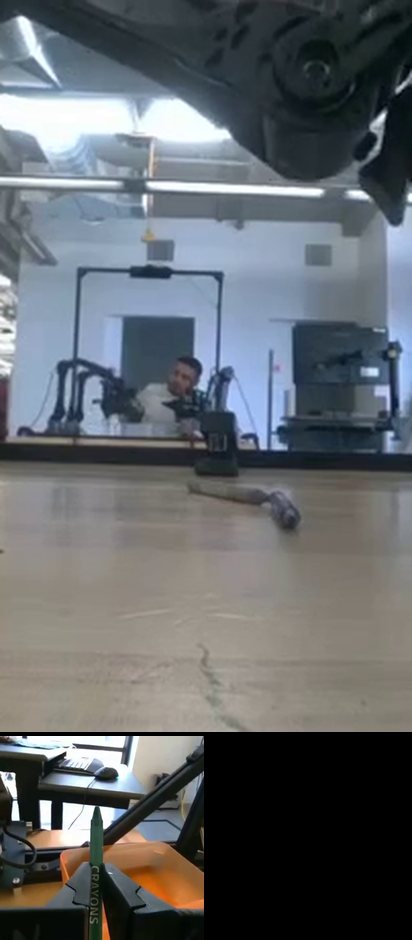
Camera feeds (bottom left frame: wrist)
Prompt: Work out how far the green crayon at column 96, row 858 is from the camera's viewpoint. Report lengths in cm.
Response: 10.1 centimeters

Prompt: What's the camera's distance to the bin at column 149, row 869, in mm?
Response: 339 millimeters

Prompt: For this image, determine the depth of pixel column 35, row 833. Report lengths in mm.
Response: 395 millimeters

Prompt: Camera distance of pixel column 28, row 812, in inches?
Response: 23.6 inches

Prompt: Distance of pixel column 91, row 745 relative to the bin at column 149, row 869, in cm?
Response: 287.8 centimeters

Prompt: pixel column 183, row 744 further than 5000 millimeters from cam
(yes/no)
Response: no

